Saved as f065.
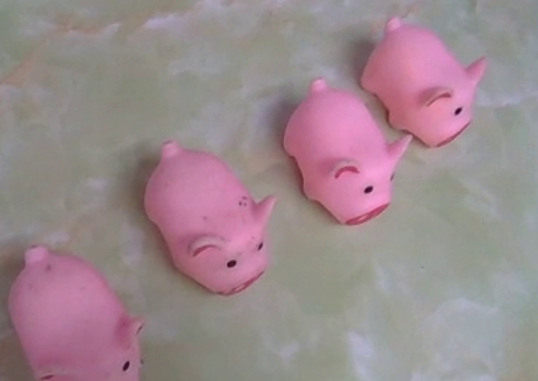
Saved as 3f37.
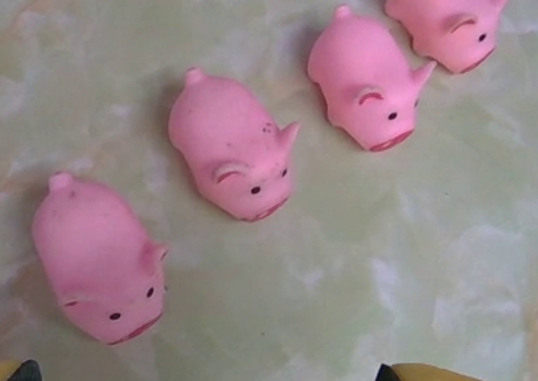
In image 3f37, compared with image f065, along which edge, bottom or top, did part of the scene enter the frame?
Bottom.
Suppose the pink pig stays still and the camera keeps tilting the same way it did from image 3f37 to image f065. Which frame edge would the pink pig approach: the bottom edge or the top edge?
The bottom edge.
